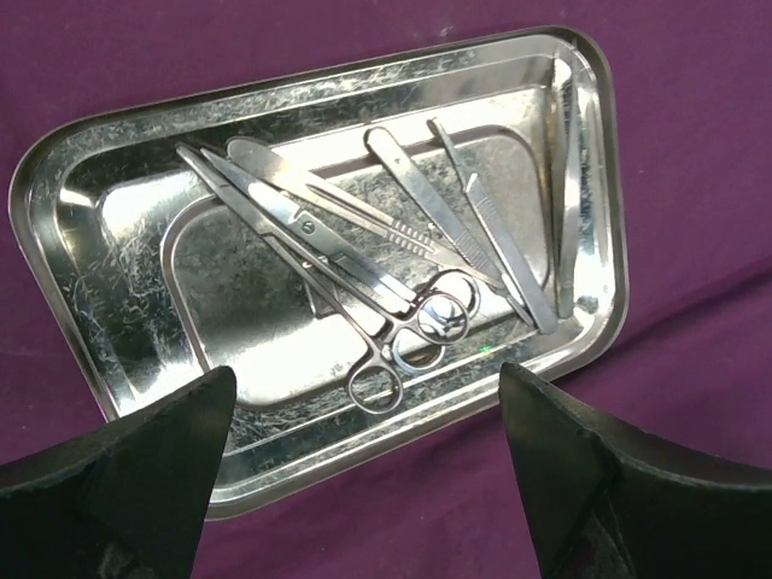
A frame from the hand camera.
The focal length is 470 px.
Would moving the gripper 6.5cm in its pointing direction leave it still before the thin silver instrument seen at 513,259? Yes.
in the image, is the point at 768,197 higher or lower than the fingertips Higher.
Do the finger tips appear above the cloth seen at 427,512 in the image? Yes.
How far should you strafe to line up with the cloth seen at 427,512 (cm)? right: 2.6
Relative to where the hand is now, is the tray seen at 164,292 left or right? left
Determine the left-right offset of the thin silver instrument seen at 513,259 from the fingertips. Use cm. right: 6.7
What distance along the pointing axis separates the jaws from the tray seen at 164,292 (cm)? 4.2
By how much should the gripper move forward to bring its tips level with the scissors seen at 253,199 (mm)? 71
